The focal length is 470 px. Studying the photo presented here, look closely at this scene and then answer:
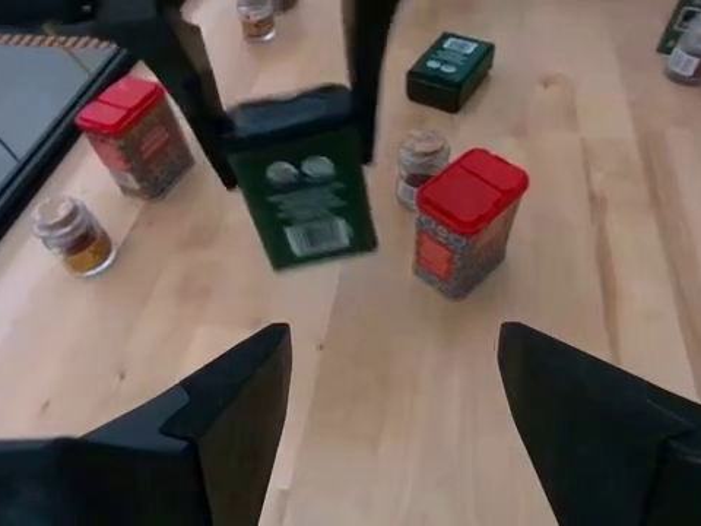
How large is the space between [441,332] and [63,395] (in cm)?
25.9

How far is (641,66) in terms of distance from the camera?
1.587ft

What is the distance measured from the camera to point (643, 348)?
0.306 m

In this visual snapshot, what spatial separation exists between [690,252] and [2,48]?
300.2 centimetres

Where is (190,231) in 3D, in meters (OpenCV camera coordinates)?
(-0.134, -0.026, 0.394)

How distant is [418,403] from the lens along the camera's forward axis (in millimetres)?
295

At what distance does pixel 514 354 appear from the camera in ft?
0.316

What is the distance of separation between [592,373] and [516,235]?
30.5 cm

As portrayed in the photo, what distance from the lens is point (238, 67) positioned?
536 millimetres

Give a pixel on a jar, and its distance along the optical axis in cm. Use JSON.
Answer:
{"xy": [73, 234], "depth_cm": 34.6}

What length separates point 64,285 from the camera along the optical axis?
1.212 feet

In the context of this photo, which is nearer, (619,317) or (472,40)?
(619,317)

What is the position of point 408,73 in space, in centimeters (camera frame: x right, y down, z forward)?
(5.5, -18.2, 45.6)

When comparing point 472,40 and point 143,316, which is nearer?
point 143,316

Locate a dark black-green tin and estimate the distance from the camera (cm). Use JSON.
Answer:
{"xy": [303, 183], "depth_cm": 21.0}

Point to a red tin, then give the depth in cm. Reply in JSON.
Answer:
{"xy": [136, 135], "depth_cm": 37.2}

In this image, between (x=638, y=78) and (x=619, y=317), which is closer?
(x=619, y=317)

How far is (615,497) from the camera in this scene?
0.067 meters

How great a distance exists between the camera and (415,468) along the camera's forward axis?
0.894 ft

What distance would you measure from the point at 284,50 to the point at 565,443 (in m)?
0.559
